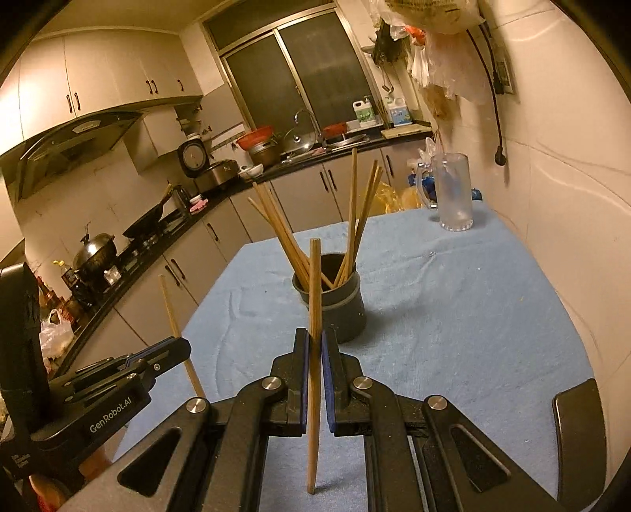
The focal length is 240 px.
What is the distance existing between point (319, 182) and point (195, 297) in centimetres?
101.8

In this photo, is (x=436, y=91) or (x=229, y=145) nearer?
(x=436, y=91)

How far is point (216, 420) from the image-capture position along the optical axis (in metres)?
0.06

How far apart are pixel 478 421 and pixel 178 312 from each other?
1.26 meters

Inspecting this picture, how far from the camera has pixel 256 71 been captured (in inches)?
59.61

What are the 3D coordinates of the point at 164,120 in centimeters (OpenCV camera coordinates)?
(-108.9, -113.5, 129.5)

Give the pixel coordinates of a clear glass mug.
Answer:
(454, 193)

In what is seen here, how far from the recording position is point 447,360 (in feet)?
0.80

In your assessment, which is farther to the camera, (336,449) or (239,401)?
(336,449)

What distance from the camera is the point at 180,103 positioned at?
4.771 feet

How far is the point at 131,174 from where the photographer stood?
4.330 feet

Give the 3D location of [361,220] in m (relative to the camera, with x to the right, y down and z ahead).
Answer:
(0.056, -0.057, 0.259)

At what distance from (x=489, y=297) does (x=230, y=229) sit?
5.284 ft

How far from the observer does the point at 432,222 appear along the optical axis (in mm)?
491

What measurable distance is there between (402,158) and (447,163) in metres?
1.04

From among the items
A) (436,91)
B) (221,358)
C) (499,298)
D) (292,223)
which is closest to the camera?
(499,298)

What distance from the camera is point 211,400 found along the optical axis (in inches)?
11.98

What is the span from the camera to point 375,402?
6.8cm
